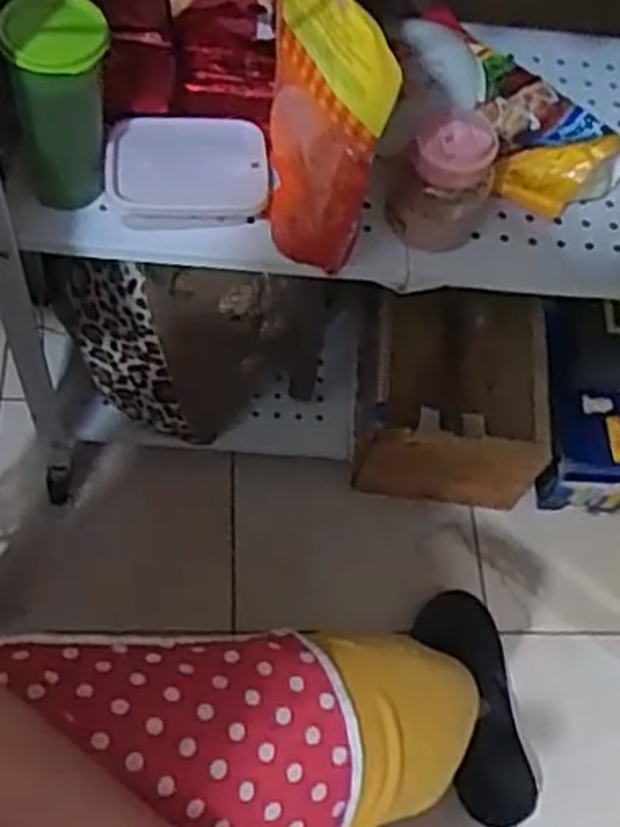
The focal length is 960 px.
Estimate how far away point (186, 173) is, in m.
0.79
